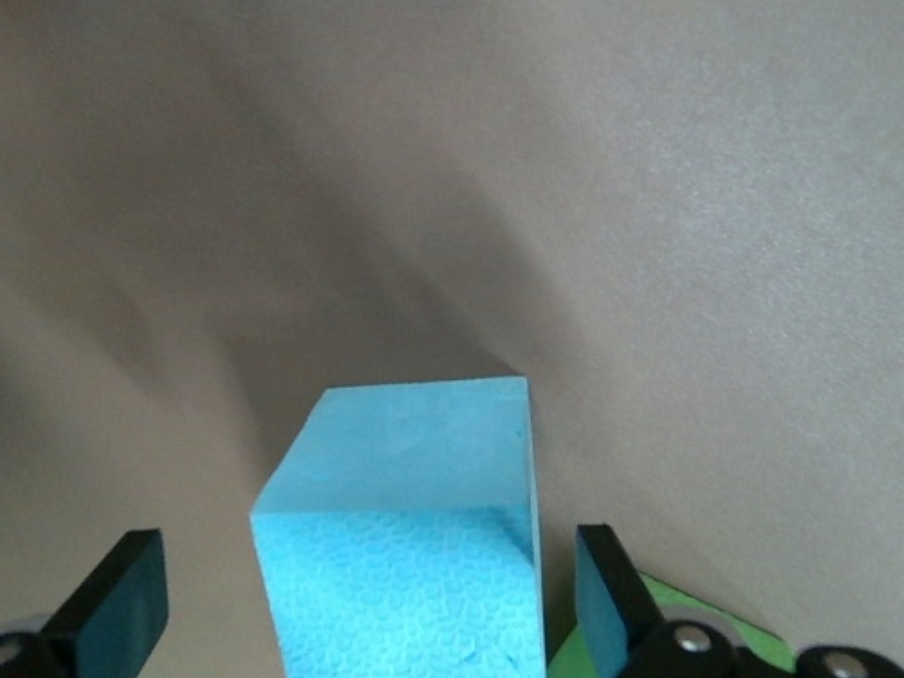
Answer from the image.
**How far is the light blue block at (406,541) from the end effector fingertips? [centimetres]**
2.7 cm

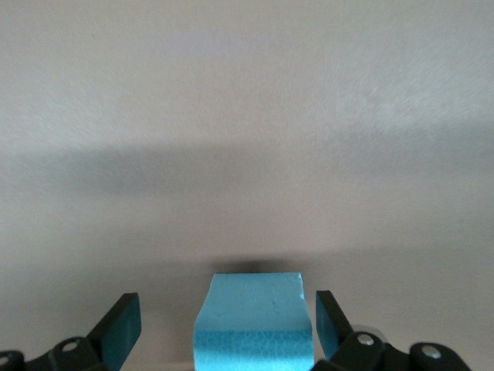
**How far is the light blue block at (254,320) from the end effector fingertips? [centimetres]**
2.6 cm

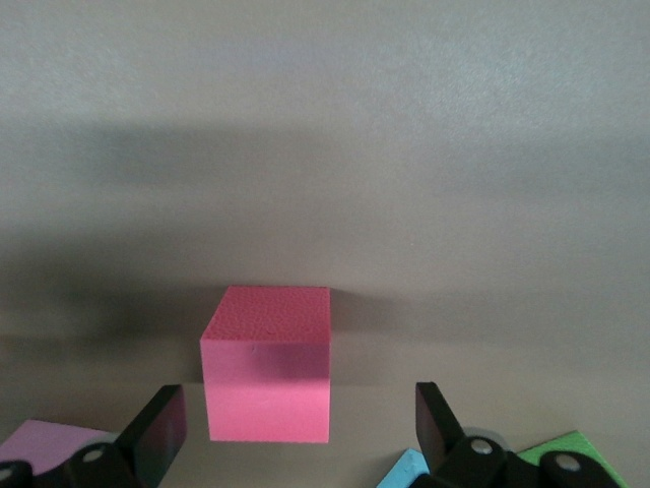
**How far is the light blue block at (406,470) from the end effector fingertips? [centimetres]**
14.8 cm

